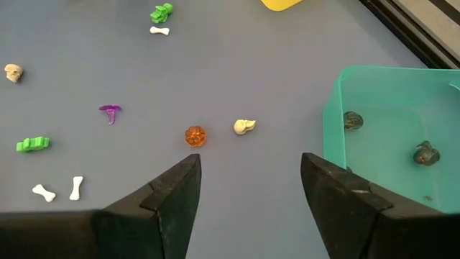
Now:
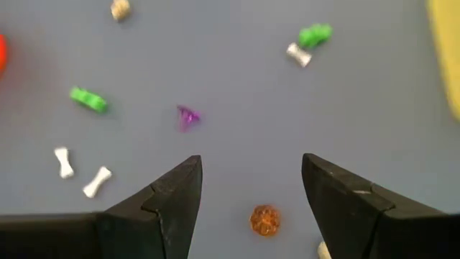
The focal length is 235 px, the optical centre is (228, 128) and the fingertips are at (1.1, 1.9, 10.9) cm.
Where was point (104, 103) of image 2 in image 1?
[46, 138]
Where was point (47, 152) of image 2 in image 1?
[27, 195]
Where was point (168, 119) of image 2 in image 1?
[99, 121]
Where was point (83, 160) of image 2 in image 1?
[57, 184]
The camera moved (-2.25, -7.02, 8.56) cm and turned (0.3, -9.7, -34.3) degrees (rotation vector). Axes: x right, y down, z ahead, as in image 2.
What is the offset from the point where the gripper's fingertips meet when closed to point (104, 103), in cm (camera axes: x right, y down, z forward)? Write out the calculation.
In image 1: (46, 138)
Lens distortion: small
Corrected for the turn = (46, 138) rotated by (-0.3, 9.7, 34.3) degrees = (123, 55)
Shift in y = 55 - 103 = -48 px
Pixels from centre = 55 - 128 = -73 px
Depth = (focal length · move down - pixels from centre · move ahead) / shift = (235 · (-7.02) - (-73) · 8.56) / (-48) = (-1649.7 - (-624.88)) / (-48) = -1024.82 / (-48) = 21.4 cm
Right of the camera = (x - centre x) · depth / focal length = (104 - 228) · 21.4 / 235 = -11.3 cm
Down from the camera = (y - centre y) · depth / focal length = (103 - 128) · 21.4 / 235 = -2.3 cm
From the fingertips = (right, down, depth) - fingertips = (-11.3, -2.3, 21.4) - (1.1, 1.9, 10.9) = (-12.4, -4.2, 10.5) cm
Between the fingers? no
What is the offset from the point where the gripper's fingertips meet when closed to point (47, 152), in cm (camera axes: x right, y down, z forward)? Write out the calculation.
In image 1: (27, 195)
Lens distortion: small
Corrected for the turn = (27, 195) rotated by (-0.3, 9.7, 34.3) degrees = (84, 89)
Shift in y = 89 - 152 = -63 px
Pixels from centre = 89 - 128 = -39 px
Depth = (focal length · move down - pixels from centre · move ahead) / shift = (235 · (-7.02) - (-39) · 8.56) / (-63) = (-1649.7 - (-333.84)) / (-63) = -1315.86 / (-63) = 20.9 cm
Right of the camera ≈ -16.3 cm
Down from the camera ≈ 2.2 cm
From the fingertips = (right, down, depth) - fingertips = (-16.3, 2.2, 20.9) - (1.1, 1.9, 10.9) = (-17.4, 0.3, 10.0) cm
Between the fingers? no
